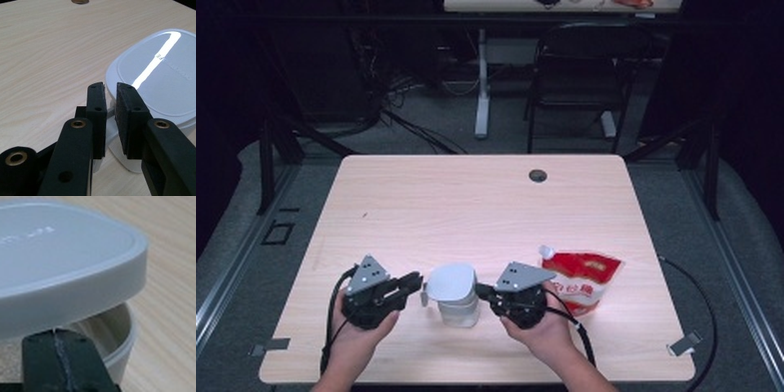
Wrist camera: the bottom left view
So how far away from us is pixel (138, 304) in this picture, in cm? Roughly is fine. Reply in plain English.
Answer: Along the camera's viewing axis, pixel (138, 304) is 30 centimeters out.
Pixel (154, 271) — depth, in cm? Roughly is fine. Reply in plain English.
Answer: Seen from the camera, pixel (154, 271) lies at a depth of 33 centimeters.
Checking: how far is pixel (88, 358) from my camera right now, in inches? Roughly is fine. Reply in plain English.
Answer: Pixel (88, 358) lies at roughly 4 inches from the camera.
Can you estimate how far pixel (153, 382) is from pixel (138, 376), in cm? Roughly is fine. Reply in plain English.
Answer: The actual distance between pixel (138, 376) and pixel (153, 382) is close to 1 centimeter.
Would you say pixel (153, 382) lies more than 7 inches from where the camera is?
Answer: Yes.
